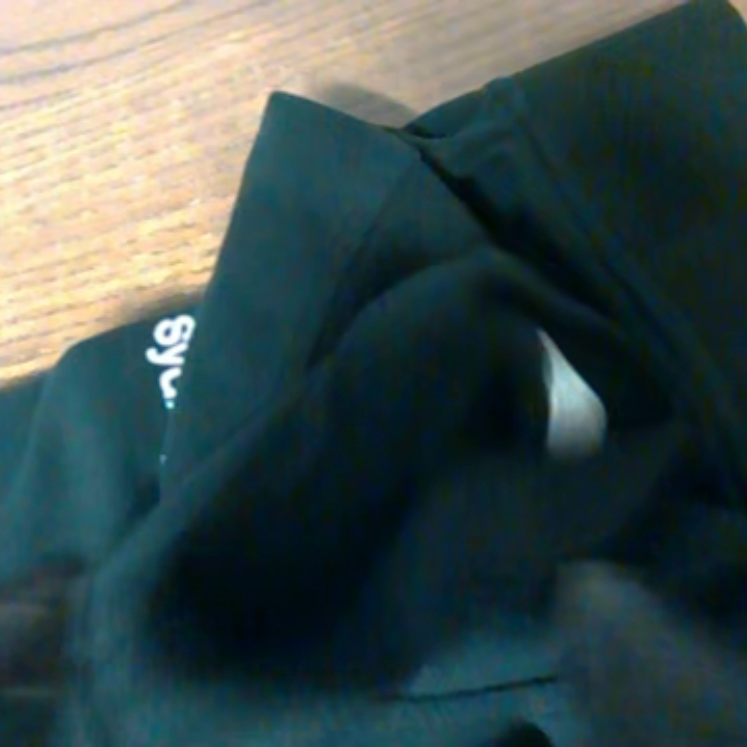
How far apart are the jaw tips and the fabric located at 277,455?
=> Estimated at 62 mm.
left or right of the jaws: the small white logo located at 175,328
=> Should be left.
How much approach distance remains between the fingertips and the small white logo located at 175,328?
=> 102 mm.
